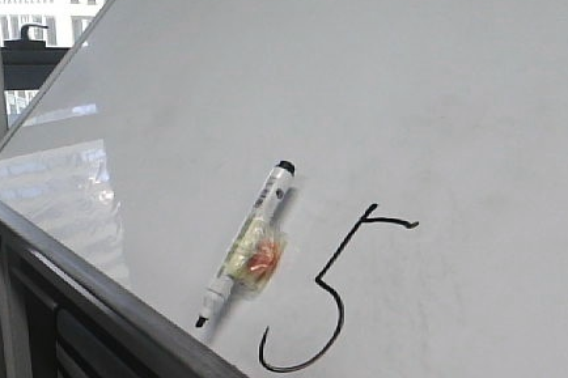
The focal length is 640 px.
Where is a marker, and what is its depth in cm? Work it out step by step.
Location: (279, 181)
Edges: (199, 327), (290, 162)
Size in the image = sqrt((290 - 199)**2 + (327 - 162)**2) = 188 px
Real size ~ 13.1 cm
Depth = focal length * real size / size in the image = 640 * 13.1 / 188 = 44.6 cm
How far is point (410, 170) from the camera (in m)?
0.41
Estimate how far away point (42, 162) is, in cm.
75.8
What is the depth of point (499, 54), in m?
0.41
